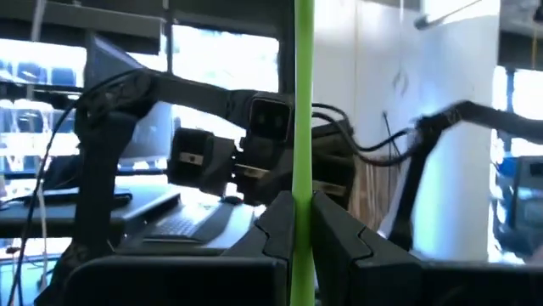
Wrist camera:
<question>what's the gap in depth from the spot at pixel [203, 184] to the spot at pixel [364, 36]</question>
<answer>Approx. 2.81 m.</answer>
<question>how about the green utensil seen at [303, 101], is it farther than 0.053 m from the camera
(Y/N)</question>
<answer>Y.</answer>
<question>please estimate depth for the spot at pixel [261, 15]</question>
<answer>Approx. 3.18 m.</answer>
<question>Give me the range from the camera to the spot at pixel [27, 39].</question>
<answer>Approx. 2.49 m.</answer>
<question>How much distance separates the camera from the spot at pixel [48, 37]?</question>
<answer>Approx. 2.55 m.</answer>
